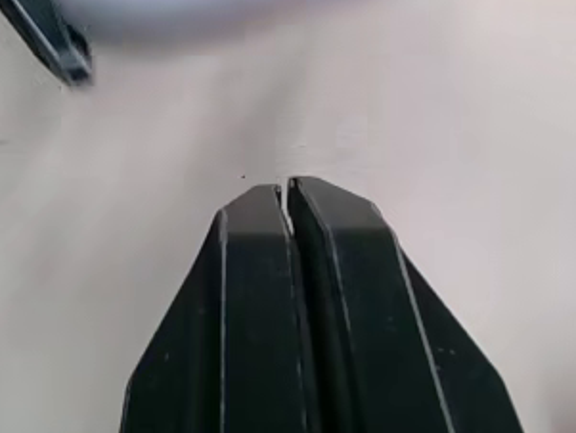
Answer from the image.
Of the spot at (242, 106) and the spot at (234, 223), nearest the camera position is the spot at (234, 223).
The spot at (52, 330) is at a depth of 210 mm.
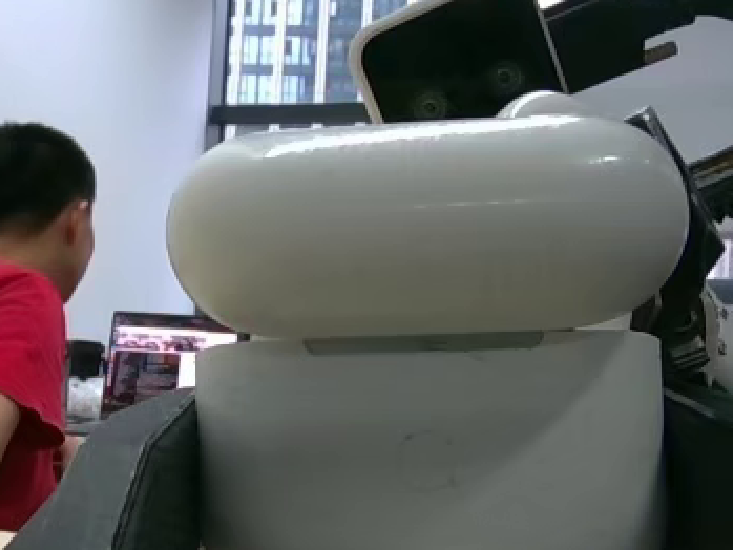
The spot at (187, 290) is at a depth of 86 mm.
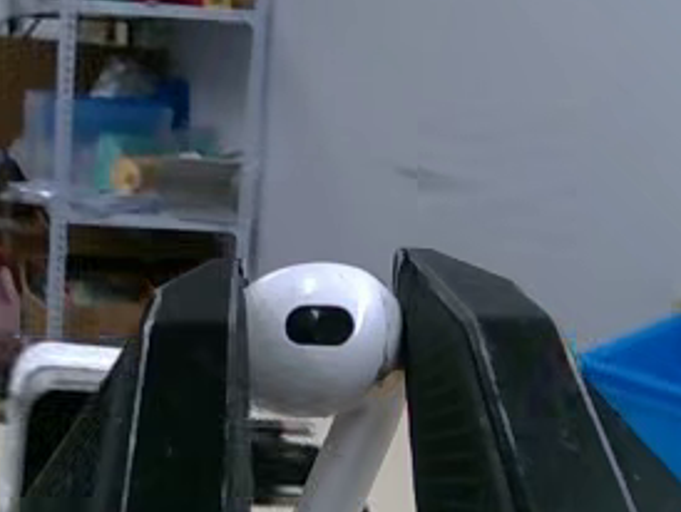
The spot at (135, 500) is at a depth of 64 mm.
